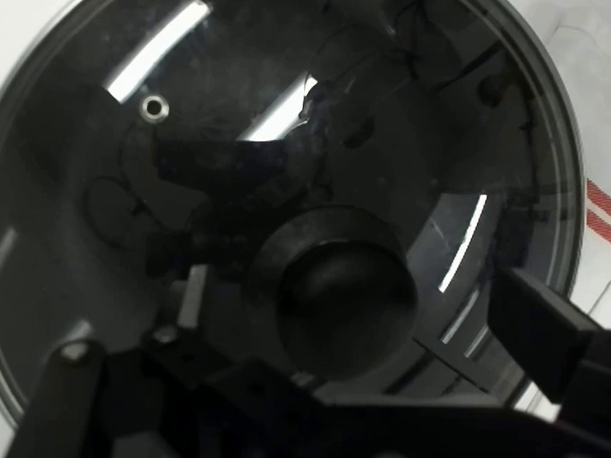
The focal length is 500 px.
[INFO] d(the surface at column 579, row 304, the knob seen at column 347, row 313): 29.7 cm.
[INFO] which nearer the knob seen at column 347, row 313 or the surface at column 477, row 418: The surface at column 477, row 418.
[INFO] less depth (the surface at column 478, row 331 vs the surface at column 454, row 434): The surface at column 454, row 434.
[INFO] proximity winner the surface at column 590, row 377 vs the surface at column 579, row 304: The surface at column 590, row 377.
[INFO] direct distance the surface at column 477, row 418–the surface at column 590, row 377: 2.4 cm.
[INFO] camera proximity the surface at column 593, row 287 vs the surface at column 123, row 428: The surface at column 123, row 428.
